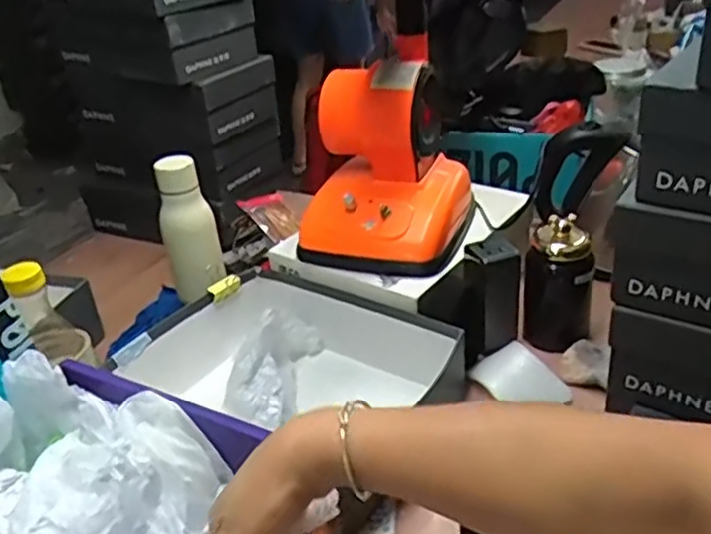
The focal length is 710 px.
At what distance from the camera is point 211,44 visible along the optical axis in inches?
38.15

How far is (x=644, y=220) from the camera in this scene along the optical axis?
0.55 meters

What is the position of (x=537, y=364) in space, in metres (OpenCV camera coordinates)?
(0.197, 0.105, 0.773)

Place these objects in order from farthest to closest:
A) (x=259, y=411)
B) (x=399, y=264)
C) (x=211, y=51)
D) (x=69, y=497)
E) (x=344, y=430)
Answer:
(x=211, y=51), (x=399, y=264), (x=259, y=411), (x=69, y=497), (x=344, y=430)

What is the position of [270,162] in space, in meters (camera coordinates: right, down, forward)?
(-0.139, -0.170, 1.166)

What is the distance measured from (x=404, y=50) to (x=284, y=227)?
0.29m

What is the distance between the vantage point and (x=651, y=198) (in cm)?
54.6

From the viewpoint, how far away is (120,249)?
3.933 ft

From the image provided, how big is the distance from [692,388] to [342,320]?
38.8 centimetres

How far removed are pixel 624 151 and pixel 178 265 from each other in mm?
571

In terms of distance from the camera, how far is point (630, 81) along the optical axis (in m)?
1.16

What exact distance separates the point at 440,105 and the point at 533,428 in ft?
2.76

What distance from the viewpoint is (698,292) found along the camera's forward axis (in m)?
0.55

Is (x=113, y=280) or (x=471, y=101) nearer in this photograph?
(x=471, y=101)

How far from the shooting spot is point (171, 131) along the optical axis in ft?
3.42

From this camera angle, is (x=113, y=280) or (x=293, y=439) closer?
(x=293, y=439)

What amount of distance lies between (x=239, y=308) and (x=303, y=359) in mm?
110

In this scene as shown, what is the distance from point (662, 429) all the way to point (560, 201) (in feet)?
2.15

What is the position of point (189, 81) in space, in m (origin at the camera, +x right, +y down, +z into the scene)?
(-0.222, -0.249, 0.955)

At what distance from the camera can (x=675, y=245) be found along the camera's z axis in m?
0.54

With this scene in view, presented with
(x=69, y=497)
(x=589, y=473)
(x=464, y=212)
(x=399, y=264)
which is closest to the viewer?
(x=589, y=473)

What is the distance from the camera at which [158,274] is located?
117.2cm

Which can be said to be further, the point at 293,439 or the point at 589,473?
the point at 293,439
